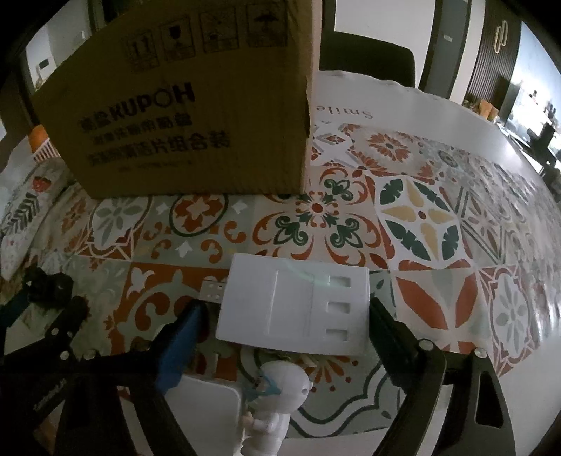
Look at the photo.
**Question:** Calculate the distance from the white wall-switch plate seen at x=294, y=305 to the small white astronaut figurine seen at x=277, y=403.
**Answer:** The Euclidean distance from the white wall-switch plate seen at x=294, y=305 to the small white astronaut figurine seen at x=277, y=403 measures 4.7 cm.

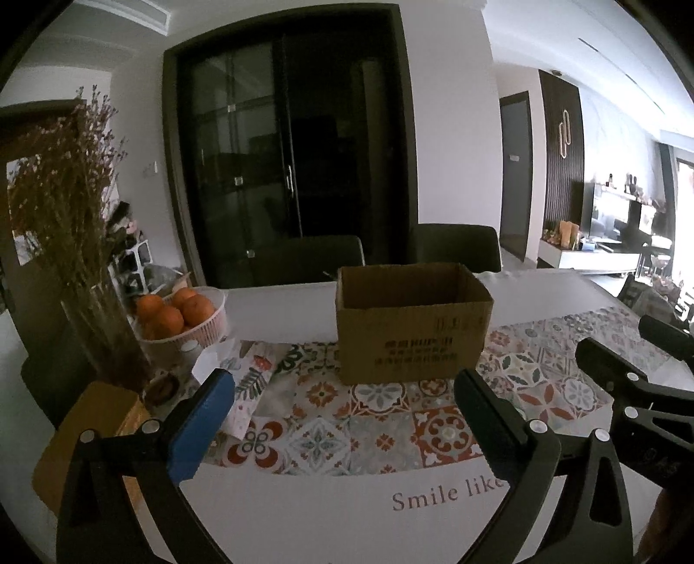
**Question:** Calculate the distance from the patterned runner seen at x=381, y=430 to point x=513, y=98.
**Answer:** The Euclidean distance from the patterned runner seen at x=381, y=430 to point x=513, y=98 measures 375.0 cm.

